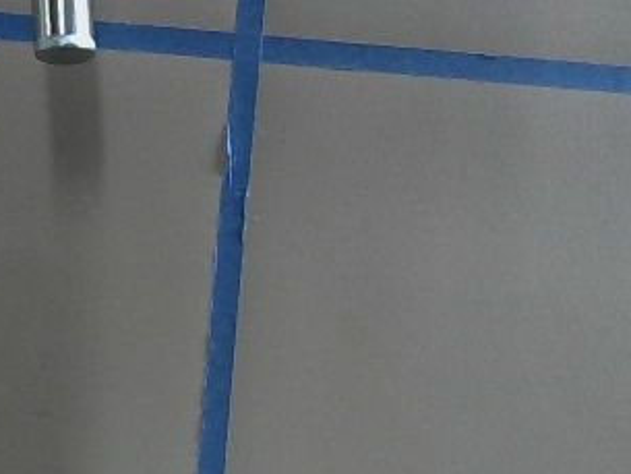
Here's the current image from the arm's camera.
So how far away from us is the spot at 284,367 in this picture, in centimeters?
Answer: In camera coordinates, the spot at 284,367 has a depth of 34.9 centimetres.
So how far away from us is the spot at 590,112 in this picture, in centimeters?
Answer: In camera coordinates, the spot at 590,112 has a depth of 36.3 centimetres.
So how far away from us is the spot at 17,301 in this picture, in centimeters?
Answer: In camera coordinates, the spot at 17,301 has a depth of 33.9 centimetres.
So how far away from us is the spot at 398,239 in this picture, in centimeters?
Answer: In camera coordinates, the spot at 398,239 has a depth of 35.5 centimetres.
